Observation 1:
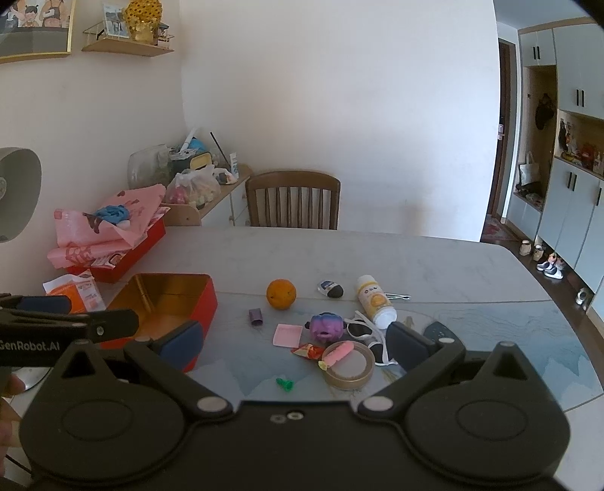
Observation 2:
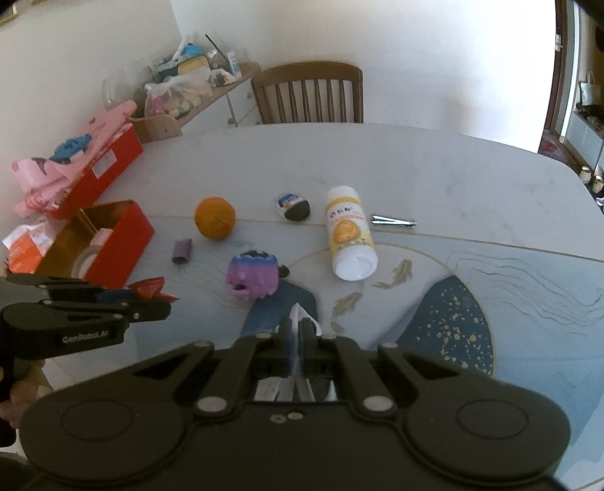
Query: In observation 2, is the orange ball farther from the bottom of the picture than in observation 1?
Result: yes
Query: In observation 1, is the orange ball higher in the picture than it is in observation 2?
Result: no
